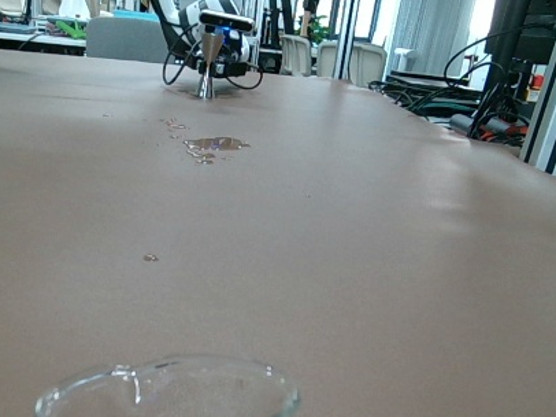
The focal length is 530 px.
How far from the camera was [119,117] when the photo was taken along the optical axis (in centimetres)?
75.8

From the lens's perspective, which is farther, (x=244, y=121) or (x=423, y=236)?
(x=244, y=121)

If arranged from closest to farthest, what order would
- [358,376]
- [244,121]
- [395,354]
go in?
[358,376], [395,354], [244,121]

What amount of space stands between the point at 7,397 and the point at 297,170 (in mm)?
429

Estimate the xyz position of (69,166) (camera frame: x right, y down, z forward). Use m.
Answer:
(-0.199, -0.040, 0.494)

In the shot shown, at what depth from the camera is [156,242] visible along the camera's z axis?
0.349 metres

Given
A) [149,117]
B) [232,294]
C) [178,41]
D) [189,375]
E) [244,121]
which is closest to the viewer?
[189,375]

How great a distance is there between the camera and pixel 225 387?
14.6 cm

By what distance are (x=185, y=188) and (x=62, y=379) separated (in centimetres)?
28.3

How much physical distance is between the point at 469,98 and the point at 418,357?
1.237 m

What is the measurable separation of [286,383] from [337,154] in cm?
52.6

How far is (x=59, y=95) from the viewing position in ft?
2.892

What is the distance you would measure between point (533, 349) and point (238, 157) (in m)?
0.393

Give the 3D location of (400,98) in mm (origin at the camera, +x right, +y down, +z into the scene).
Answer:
(309, -279, 1416)

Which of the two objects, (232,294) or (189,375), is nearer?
(189,375)

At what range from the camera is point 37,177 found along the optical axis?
450 mm

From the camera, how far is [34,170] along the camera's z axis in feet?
1.530

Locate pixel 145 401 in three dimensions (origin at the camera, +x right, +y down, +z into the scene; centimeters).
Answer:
(-3.8, 5.5, 14.5)

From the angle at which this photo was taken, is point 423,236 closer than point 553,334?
No

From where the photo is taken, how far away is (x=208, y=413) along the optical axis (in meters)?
0.142

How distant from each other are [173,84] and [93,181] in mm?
753

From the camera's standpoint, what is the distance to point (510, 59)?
1.197 meters

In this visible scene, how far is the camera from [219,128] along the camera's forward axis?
76.6 cm
